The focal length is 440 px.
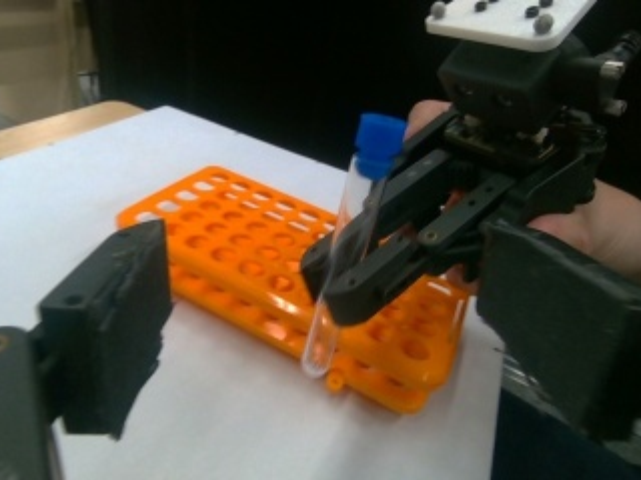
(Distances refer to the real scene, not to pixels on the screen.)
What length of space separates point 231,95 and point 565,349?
4.411ft

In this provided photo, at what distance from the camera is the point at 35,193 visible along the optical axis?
377mm

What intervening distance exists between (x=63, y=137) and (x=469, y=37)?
507mm

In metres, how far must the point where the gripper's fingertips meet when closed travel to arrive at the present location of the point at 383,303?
0.07

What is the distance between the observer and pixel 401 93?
1069 mm

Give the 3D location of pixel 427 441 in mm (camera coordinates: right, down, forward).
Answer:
(63, 120, 264)

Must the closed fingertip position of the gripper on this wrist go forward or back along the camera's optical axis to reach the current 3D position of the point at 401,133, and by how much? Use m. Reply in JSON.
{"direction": "forward", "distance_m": 0.032}

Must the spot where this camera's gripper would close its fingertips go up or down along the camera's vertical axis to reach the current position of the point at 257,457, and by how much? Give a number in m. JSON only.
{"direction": "down", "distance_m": 0.111}

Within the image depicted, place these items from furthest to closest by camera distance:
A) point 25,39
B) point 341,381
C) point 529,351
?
1. point 25,39
2. point 341,381
3. point 529,351

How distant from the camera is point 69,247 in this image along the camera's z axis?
0.33 meters

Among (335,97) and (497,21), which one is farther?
(335,97)

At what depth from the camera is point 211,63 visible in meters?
1.29

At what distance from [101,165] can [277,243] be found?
0.25 meters

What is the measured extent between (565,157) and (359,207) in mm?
90

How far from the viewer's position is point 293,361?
0.949 feet

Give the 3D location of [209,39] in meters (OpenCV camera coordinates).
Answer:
(-0.333, -0.601, 1.260)

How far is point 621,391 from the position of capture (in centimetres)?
7.2

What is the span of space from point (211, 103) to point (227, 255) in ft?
3.87

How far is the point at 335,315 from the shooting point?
16.5 cm

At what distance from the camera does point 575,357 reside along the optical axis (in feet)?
0.25

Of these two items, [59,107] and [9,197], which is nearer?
[9,197]

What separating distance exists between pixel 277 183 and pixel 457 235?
33.3 centimetres

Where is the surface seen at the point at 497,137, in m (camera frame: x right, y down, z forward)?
(0.075, -0.044, 0.192)

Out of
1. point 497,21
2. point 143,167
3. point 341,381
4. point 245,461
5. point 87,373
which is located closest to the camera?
point 87,373

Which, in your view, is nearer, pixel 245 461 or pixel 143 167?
pixel 245 461

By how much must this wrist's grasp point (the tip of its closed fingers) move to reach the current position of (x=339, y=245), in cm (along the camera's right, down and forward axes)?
(0.7, -0.4, 5.1)

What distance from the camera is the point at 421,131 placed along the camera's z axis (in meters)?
0.21
